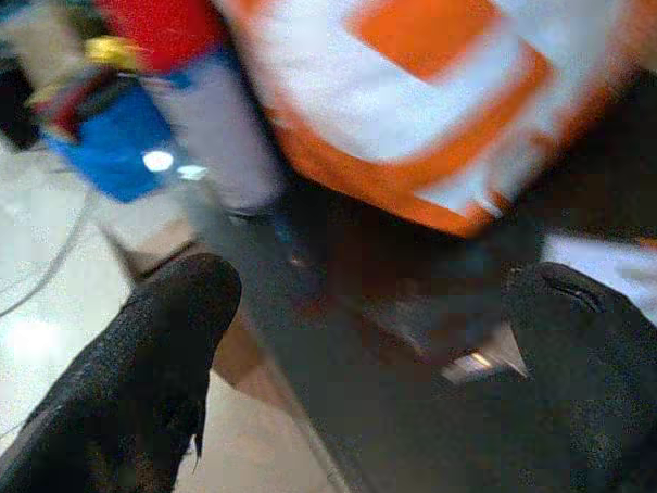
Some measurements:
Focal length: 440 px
So is pixel (x=345, y=304) further from the camera than 400 millimetres, would you say? (Y/N)
=> N
Work out how far pixel (x=205, y=318) is from pixel (x=138, y=323). Use millimetres.
=> 16 millimetres
depth of pixel (x=138, y=323)
Use millimetres.
=> 70 millimetres
Quick one: depth of pixel (x=446, y=189), in millimetres?
=> 278 millimetres
Q: distance between pixel (x=446, y=189) and pixel (x=288, y=121), in millimetres?
=> 116 millimetres
How far is pixel (x=311, y=331) from where the picture was taken, in millimetres?
=> 308 millimetres
Please tell me the depth of pixel (x=288, y=121) as seen from the camera. Use millimetres.
=> 303 millimetres
How far away from the viewer does pixel (x=256, y=411) sit, in millimetres?
=> 902 millimetres
